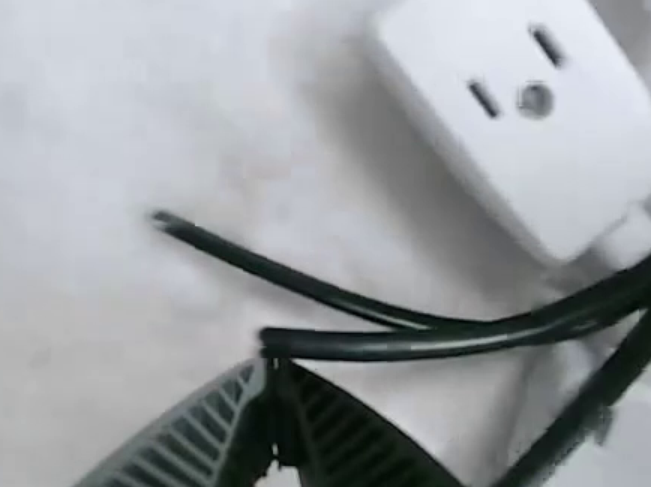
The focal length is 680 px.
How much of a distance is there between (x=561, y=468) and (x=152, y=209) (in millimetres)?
91

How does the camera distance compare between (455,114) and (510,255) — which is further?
(510,255)

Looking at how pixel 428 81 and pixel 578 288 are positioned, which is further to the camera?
pixel 578 288

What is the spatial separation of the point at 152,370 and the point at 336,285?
0.145 ft

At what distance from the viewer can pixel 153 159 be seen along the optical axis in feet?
0.440

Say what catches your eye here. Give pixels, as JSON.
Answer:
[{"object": "black cable", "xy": [434, 336]}]

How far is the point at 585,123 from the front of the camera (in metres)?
0.107

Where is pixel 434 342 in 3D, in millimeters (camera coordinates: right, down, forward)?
(20, 18, 124)

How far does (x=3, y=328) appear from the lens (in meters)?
0.144

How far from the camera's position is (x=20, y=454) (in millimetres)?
151

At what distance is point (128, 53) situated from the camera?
0.426 ft

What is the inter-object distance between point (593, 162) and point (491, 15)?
28mm

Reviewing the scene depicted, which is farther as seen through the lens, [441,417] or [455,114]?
[441,417]

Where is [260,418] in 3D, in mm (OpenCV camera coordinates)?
(-11, 29, 111)

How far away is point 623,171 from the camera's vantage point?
110 mm

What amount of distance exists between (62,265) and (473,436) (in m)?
0.093

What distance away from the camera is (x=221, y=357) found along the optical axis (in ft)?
0.466

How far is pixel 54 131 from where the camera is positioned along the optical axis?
0.134 metres
